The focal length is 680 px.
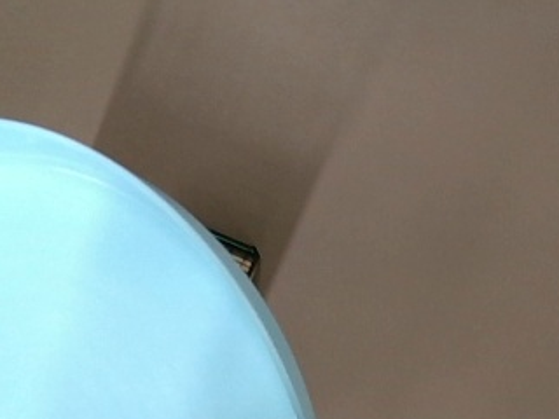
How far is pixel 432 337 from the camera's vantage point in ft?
1.90

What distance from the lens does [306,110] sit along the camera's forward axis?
541 millimetres

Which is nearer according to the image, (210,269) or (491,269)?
(210,269)

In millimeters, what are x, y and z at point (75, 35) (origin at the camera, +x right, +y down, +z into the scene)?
(-152, -131, 546)

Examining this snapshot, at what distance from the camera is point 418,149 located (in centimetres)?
53.8

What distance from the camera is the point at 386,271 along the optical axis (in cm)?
56.8

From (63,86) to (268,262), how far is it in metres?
0.21

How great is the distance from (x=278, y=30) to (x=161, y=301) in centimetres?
39.3

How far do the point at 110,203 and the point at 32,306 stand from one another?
40 millimetres

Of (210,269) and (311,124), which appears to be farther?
(311,124)

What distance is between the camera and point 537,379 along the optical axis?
0.58 m

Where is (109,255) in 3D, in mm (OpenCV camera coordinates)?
(-41, 12, 173)

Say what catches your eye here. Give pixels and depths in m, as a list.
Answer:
- plate (32, 407): 0.193 m

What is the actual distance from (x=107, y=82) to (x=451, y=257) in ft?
1.01

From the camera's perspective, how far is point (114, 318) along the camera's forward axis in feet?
0.58

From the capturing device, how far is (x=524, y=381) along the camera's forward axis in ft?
1.90

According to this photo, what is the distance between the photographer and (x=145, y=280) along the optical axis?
0.17m

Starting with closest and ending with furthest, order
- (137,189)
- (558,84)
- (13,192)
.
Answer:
(137,189), (13,192), (558,84)
